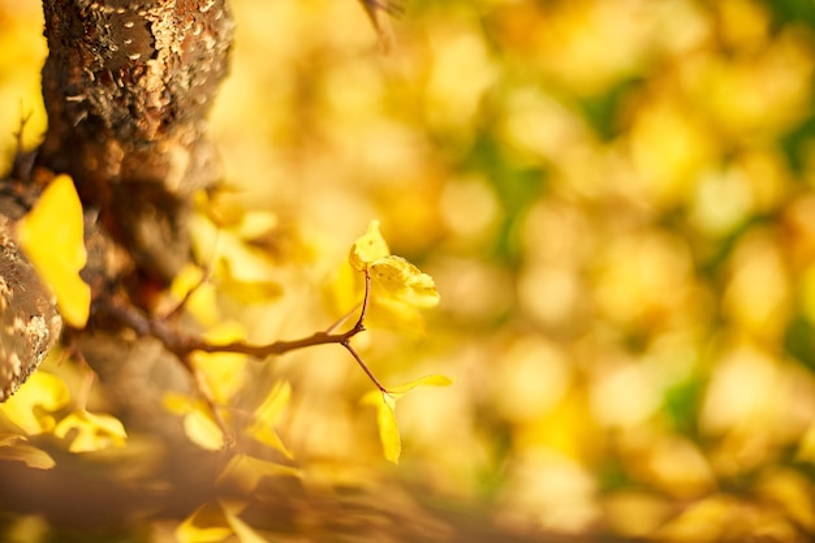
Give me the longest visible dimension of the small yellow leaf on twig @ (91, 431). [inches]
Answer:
0.9in
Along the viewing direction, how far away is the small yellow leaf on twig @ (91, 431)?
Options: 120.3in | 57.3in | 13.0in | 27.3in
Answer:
13.0in
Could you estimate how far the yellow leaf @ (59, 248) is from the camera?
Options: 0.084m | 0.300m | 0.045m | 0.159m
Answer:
0.300m
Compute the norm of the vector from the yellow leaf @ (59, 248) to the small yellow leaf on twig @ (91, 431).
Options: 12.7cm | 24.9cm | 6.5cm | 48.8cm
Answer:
6.5cm
